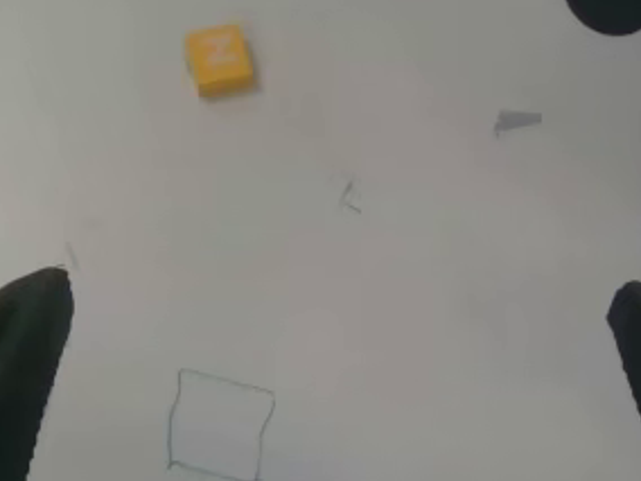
**Considering the gripper fingers open to 10 cm, is the square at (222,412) too wide to fit between them?**
nope

**If the camera stays put, does the square need to go right or left to end up horizontally centred?**
right

